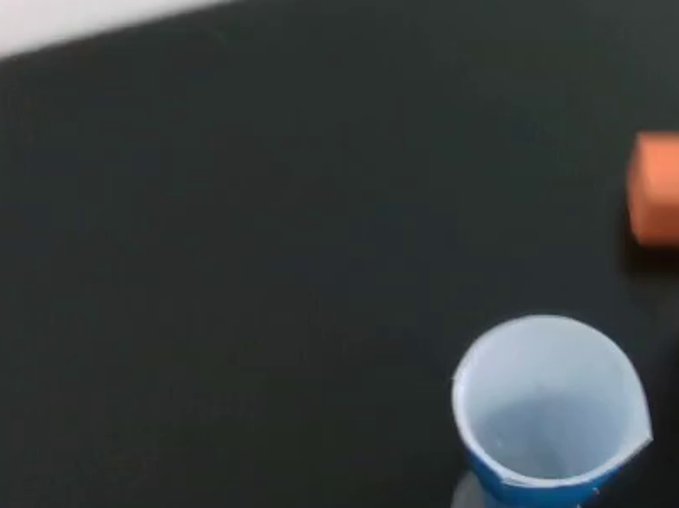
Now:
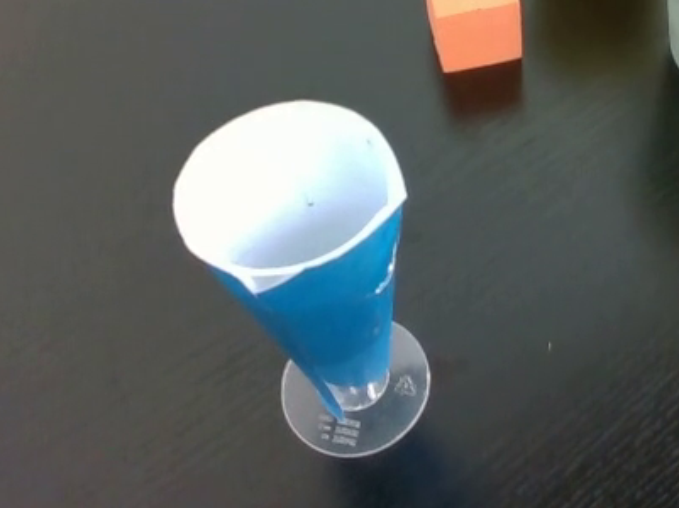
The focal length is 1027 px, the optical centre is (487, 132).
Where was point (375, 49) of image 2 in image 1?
[575, 200]
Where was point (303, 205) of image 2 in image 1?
[533, 388]
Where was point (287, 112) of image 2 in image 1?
[549, 320]
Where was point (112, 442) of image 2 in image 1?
out of view
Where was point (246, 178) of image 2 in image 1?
[501, 364]
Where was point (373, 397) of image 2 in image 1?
out of view
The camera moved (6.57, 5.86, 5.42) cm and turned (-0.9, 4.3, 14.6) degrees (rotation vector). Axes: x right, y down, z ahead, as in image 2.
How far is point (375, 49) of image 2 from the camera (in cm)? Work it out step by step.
In image 1: (575, 200)
Lens distortion: small
Without the rotation = (575, 200) rotated by (0.9, -4.3, -14.6) degrees = (511, 169)
Shift in x = 511 − 375 = 136 px
Pixels from centre = 511 − 487 = 24 px
Depth = (focal length × move right − pixels from centre × move ahead) ÷ shift = (1027 × 6.57 − 24 × 5.42) ÷ 136 = (6747.39 − 130.08) ÷ 136 = 6617.31 ÷ 136 = 48.7 cm
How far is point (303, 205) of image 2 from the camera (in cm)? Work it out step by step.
In image 1: (533, 388)
Lens distortion: small
Without the rotation = (533, 388) rotated by (0.9, -4.3, -14.6) degrees = (517, 360)
Shift in x = 517 − 303 = 214 px
Pixels from centre = 517 − 487 = 30 px
Depth = (focal length × move right − pixels from centre × move ahead) ÷ shift = (1027 × 6.57 − 30 × 5.42) ÷ 214 = (6747.39 − 162.6) ÷ 214 = 6584.79 ÷ 214 = 30.8 cm
